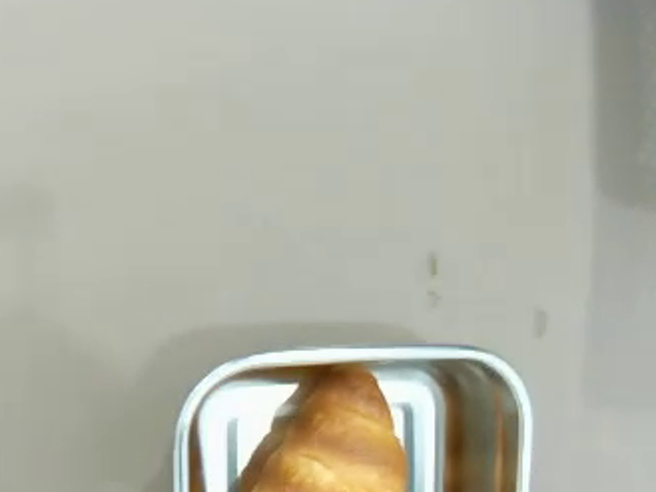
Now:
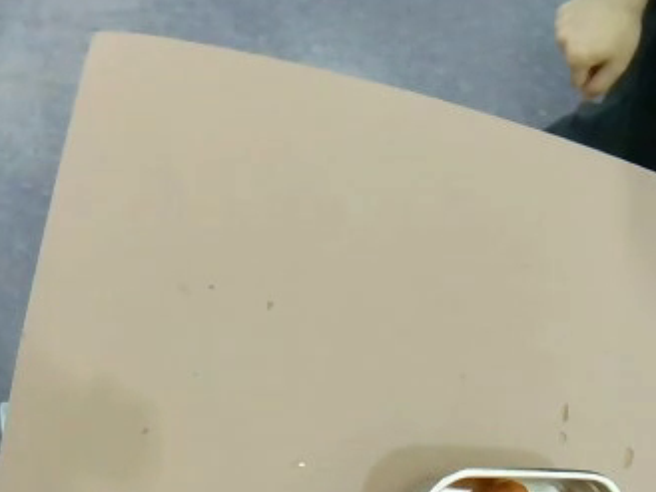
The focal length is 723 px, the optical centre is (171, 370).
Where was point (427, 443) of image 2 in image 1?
[231, 322]
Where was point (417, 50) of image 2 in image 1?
out of view
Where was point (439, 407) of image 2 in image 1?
[244, 270]
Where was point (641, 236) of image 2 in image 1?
[526, 24]
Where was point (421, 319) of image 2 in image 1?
[206, 151]
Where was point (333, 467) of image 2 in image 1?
[97, 368]
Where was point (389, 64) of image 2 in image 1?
out of view
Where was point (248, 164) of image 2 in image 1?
out of view
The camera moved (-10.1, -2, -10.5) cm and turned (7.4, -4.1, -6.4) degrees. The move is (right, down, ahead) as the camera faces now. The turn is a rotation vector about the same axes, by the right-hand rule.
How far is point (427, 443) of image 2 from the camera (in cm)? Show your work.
Same point in image 1: (231, 322)
Lens distortion: too large to triangulate
Estimated depth ≈ 39.3 cm
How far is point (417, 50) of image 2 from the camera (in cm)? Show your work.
Same point in image 1: out of view, so can't triangulate
Estimated depth ≈ 159.1 cm
